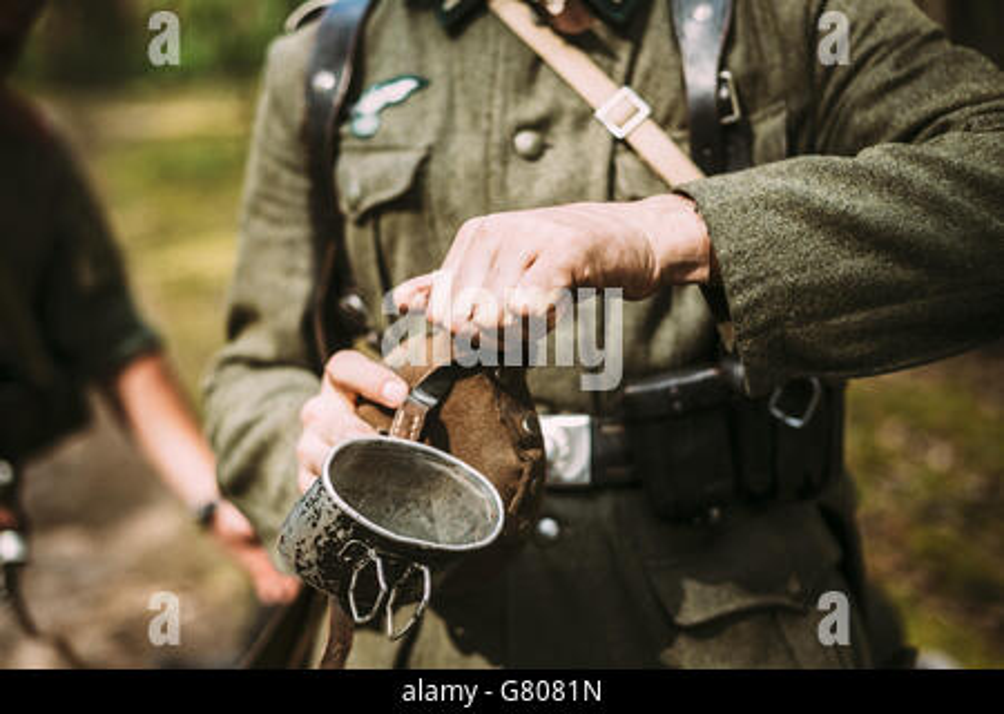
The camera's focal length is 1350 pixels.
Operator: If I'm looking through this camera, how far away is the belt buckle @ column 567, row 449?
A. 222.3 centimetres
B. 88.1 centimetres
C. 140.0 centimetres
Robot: B.
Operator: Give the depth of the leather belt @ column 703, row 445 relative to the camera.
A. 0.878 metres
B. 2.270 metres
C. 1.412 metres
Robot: A.
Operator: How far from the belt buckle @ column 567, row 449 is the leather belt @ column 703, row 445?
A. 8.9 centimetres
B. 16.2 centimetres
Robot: A.
